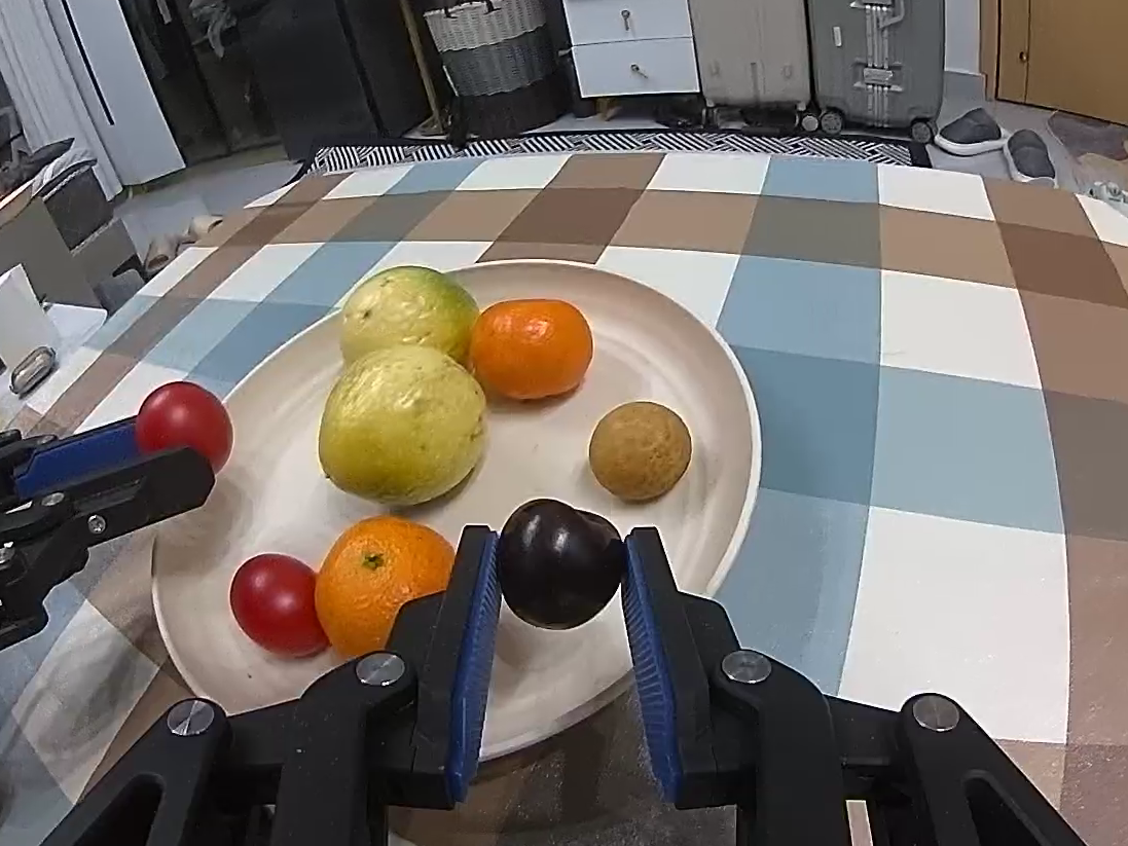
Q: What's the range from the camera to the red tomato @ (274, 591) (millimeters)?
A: 155 millimeters
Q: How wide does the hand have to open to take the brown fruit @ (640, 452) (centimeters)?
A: 2.9 centimeters
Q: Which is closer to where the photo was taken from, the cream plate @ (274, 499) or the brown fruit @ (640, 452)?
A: The brown fruit
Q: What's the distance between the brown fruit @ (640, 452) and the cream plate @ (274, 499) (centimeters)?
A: 13.9 centimeters
